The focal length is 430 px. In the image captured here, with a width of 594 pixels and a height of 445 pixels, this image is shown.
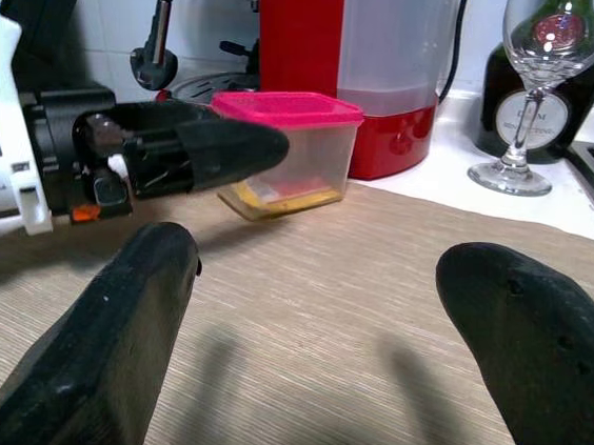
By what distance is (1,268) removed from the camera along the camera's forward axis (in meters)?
0.22

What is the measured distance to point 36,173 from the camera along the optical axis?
16.2 cm

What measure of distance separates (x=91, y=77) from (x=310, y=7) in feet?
1.66

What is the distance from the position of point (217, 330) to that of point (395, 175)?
0.24 metres

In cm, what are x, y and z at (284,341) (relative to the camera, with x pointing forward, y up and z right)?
(18.3, -5.1, -0.5)

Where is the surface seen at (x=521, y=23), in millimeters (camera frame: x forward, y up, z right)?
(328, 154, 174)

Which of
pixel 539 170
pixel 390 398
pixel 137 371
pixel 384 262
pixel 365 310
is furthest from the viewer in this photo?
pixel 539 170

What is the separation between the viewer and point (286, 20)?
0.31m

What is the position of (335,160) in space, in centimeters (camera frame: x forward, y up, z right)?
(28.8, 4.2, 2.6)

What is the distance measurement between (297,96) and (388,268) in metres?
0.14

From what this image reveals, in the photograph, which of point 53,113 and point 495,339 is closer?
point 495,339

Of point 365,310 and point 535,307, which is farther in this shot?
point 365,310

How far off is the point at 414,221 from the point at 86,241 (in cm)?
20.7

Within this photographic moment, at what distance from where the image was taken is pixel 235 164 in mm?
192

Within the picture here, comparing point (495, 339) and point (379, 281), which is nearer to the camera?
point (495, 339)

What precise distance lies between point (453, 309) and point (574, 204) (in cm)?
30.0

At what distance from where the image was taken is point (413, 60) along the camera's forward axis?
0.32 meters

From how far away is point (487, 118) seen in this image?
423mm

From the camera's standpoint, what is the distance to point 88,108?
0.17 metres

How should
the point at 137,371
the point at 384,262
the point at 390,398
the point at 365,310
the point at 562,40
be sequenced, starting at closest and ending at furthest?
the point at 137,371
the point at 390,398
the point at 365,310
the point at 384,262
the point at 562,40

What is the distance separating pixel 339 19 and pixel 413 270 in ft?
0.62

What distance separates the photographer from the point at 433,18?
0.32m

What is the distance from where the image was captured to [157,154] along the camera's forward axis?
0.562ft
